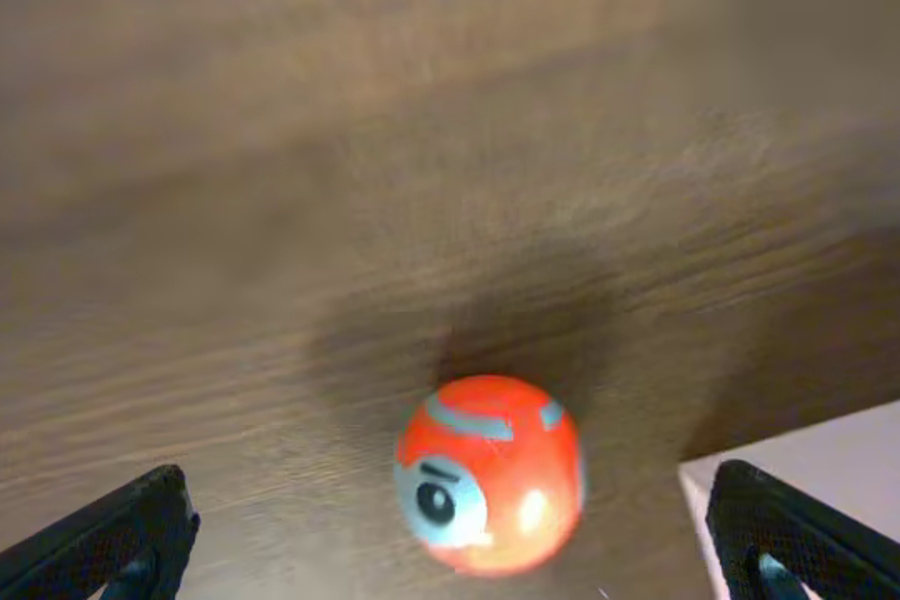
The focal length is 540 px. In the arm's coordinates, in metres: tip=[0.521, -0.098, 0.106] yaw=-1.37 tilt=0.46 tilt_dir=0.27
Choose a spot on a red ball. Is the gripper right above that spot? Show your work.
Red ball: at (490, 460)
Going straight down, the gripper lands at: (462, 413)
Gap right in the picture ≈ 0.009 m
Gap up in the picture ≈ -0.012 m
Picture right, in the arm's axes = (cos(yaw), sin(yaw)) = (cos(-1.37), sin(-1.37)) = (0.199, -0.980)
Picture up, in the arm's axes = (-sin(yaw), cos(yaw)) = (0.980, 0.199)
Move = gap right × picture right + gap up × picture up = 0.009 × (0.199, -0.980) + (-0.012) × (0.980, 0.199) = (-0.010, -0.011) m
Target = tip + move = (0.521, -0.098) + (-0.010, -0.011) = (0.511, -0.109) m
Distance to move = √((-0.010)² + (-0.011)²) = 0.015 m
Lined up (within 0.02 m)? 0.015 < 0.02, so yes
